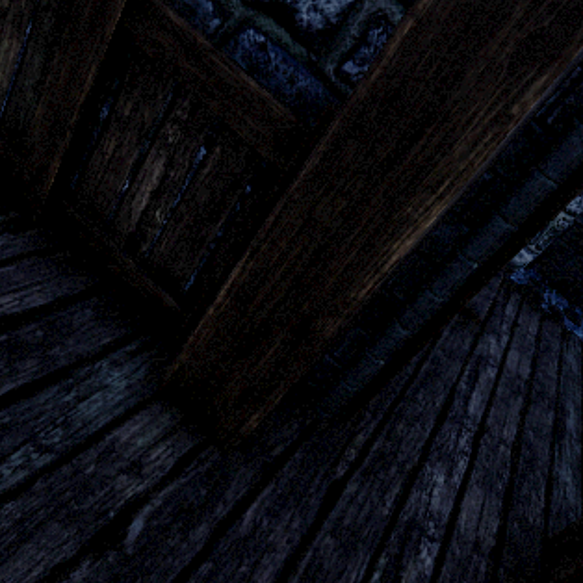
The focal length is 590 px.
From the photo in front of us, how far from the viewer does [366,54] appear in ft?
6.02

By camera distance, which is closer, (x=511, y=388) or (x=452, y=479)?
(x=452, y=479)

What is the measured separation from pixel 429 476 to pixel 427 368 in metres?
0.93

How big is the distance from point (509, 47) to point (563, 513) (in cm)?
270

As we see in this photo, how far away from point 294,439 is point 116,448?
787mm

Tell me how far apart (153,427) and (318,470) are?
710mm

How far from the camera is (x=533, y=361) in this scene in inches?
187

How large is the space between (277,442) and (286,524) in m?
0.37

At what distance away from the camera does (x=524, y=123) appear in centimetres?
172

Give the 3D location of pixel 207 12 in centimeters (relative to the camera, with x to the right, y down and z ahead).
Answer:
(-27, -88, 201)

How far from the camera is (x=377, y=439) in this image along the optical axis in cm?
273

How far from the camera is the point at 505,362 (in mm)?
4366

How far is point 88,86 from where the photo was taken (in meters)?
2.18

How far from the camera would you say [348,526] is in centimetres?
219

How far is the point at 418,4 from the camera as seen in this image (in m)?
1.50

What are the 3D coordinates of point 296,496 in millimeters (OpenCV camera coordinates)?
(20, 775, 2151)

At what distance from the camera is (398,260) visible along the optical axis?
1.69 meters

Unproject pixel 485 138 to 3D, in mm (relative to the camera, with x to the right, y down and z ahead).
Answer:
(476, -364, 1505)

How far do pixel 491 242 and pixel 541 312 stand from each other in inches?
168
